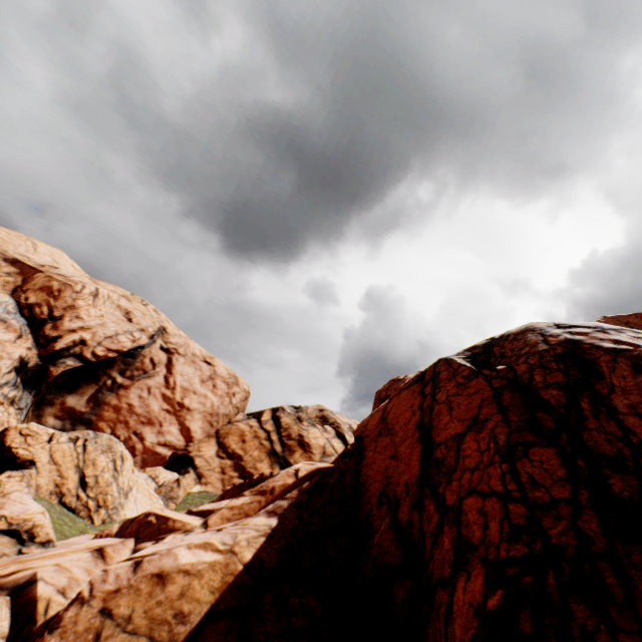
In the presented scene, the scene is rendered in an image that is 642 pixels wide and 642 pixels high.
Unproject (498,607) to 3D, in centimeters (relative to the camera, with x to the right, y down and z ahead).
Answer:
(394, 638, 715)

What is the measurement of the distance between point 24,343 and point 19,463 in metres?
13.4

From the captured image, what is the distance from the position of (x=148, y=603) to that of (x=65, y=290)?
3210 centimetres

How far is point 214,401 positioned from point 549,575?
127 ft

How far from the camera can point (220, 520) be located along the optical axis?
15367mm

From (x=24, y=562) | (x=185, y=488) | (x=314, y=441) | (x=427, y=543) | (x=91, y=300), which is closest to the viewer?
(x=427, y=543)

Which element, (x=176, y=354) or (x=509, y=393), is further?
(x=176, y=354)

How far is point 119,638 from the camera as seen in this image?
804 cm

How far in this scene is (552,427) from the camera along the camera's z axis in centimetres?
979

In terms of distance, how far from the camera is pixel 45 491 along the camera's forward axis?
63.9ft

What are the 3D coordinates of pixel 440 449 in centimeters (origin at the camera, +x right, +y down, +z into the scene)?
(430, 462, 1152)

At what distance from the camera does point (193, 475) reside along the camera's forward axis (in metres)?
32.4

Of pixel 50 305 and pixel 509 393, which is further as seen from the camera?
pixel 50 305

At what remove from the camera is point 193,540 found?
433 inches

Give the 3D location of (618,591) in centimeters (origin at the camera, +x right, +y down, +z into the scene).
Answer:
(615, 559, 664)

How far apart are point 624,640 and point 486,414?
5.59 m

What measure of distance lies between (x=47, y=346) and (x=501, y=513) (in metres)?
36.8

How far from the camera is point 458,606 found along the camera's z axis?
7.69 metres

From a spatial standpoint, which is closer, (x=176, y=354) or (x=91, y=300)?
(x=91, y=300)

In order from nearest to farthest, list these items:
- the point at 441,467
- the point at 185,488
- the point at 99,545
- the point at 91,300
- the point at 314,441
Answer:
the point at 441,467 < the point at 99,545 < the point at 185,488 < the point at 91,300 < the point at 314,441

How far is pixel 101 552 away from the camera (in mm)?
13359

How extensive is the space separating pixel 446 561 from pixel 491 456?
310cm

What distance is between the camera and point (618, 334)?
12062 mm
